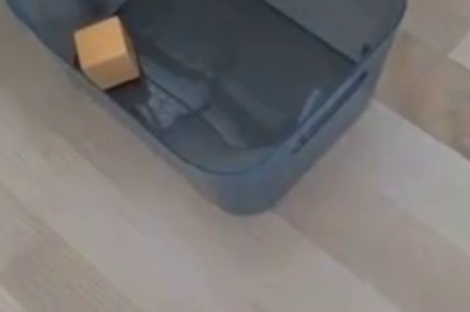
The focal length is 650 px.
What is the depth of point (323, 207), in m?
0.374
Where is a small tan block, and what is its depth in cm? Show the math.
Location: (105, 51)
Opposite edges: (94, 24), (116, 84)
Apparent span = √((116 − 94)² + (84 − 24)²) = 64 px
Actual span ≈ 4.0 cm
Distance from the camera = focal length × actual span / apparent span = 650 × 4.0 / 64 = 40.6 cm
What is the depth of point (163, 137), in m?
0.410
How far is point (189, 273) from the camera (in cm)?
38.0
